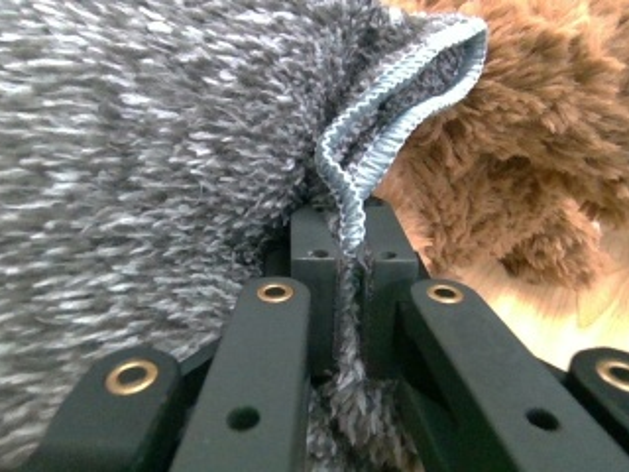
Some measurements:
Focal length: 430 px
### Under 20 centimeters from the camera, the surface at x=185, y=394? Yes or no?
Yes

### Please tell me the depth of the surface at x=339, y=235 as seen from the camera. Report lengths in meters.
0.099

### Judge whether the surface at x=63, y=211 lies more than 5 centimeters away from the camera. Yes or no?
Yes

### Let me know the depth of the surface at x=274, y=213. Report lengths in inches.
4.2

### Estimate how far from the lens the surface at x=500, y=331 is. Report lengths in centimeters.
6.7

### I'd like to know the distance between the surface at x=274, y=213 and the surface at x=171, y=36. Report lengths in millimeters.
45

